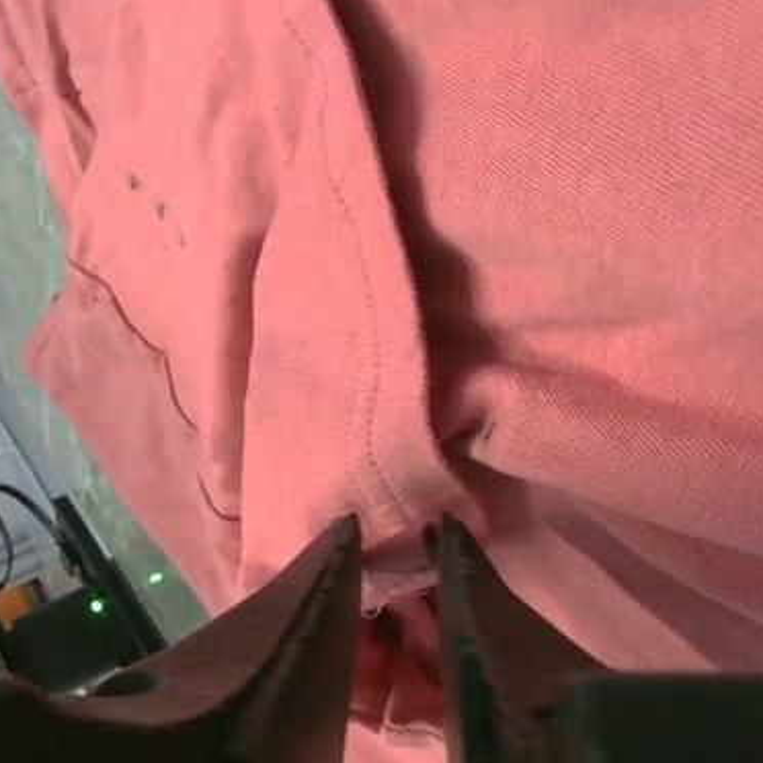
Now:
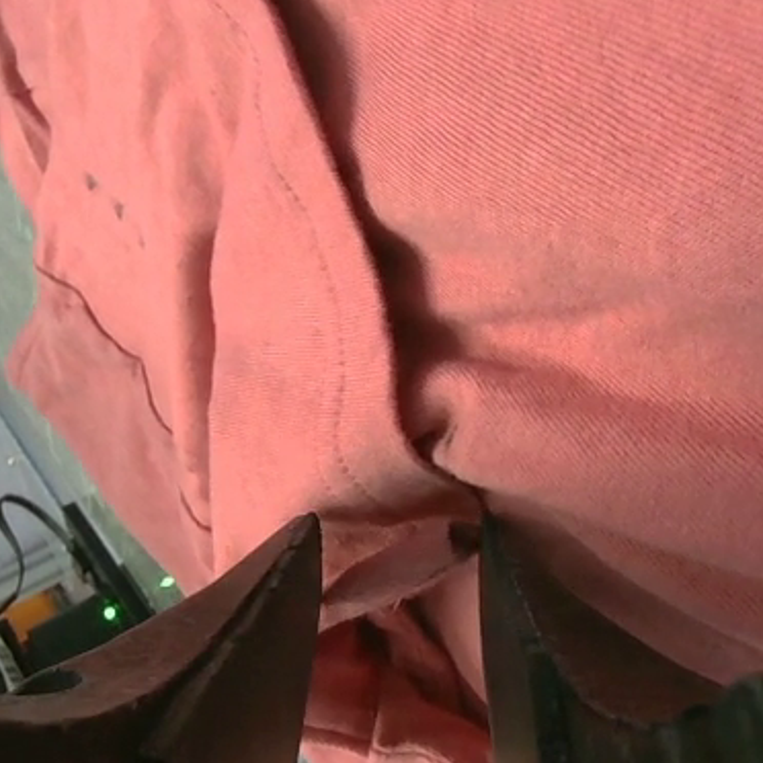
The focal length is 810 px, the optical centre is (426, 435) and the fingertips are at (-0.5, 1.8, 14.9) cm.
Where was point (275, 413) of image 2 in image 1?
[310, 407]
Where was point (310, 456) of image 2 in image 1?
[341, 450]
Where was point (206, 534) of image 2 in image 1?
[228, 524]
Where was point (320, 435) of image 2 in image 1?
[353, 431]
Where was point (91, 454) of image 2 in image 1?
[103, 443]
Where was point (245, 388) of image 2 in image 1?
[281, 383]
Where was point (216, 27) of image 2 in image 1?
[288, 50]
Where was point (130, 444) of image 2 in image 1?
[145, 434]
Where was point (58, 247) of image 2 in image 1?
[92, 241]
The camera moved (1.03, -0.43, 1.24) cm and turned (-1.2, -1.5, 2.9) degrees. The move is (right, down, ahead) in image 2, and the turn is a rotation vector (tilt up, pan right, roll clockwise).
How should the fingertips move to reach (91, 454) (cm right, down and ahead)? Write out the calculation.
Match in image 1: (103, 443)
Lens distortion: small
Corrected for the turn = (103, 443) rotated by (1.2, 1.5, -2.9) degrees = (128, 442)
Disparity in x = 128 − 91 = 37 px
Pixels from centre = 128 − 426 = -298 px
Depth = (focal length × move right − pixels from centre × move ahead) / disparity = (810 × 1.03 − (-298) × 1.24) / 37 = (834.3 − (-369.52)) / 37 = 1203.82 / 37 = 32.5 cm
Right of the camera = (x − centre x) × depth / focal length = (91 − 426) × 32.5 / 810 = -13.4 cm
Down from the camera = (y − centre y) × depth / focal length = (454 − 435) × 32.5 / 810 = 0.8 cm
From the fingertips = (right, down, depth) − fingertips = (-13.4, 0.8, 32.5) − (-0.5, 1.8, 14.9) = (-12.9, -1.0, 17.6) cm
Would closing now pinch that exact spot? no
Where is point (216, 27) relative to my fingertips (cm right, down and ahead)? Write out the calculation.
Match in image 1: (288, 50)
Lens distortion: small
Corrected for the turn = (288, 50) rotated by (1.2, 1.5, -2.9) degrees = (289, 38)
Disparity in x = 289 − 216 = 73 px
Pixels from centre = 289 − 426 = -137 px
Depth = (focal length × move right − pixels from centre × move ahead) / disparity = (810 × 1.03 − (-137) × 1.24) / 73 = (834.3 − (-169.88)) / 73 = 1004.18 / 73 = 13.8 cm
Right of the camera = (x − centre x) × depth / focal length = (216 − 426) × 13.8 / 810 = -3.6 cm
Down from the camera = (y − centre y) × depth / focal length = (27 − 435) × 13.8 / 810 = -7.0 cm
From the fingertips = (right, down, depth) − fingertips = (-3.6, -7.0, 13.8) − (-0.5, 1.8, 14.9) = (-3.1, -8.8, -1.1) cm
Would closing now pinch that exact spot? no
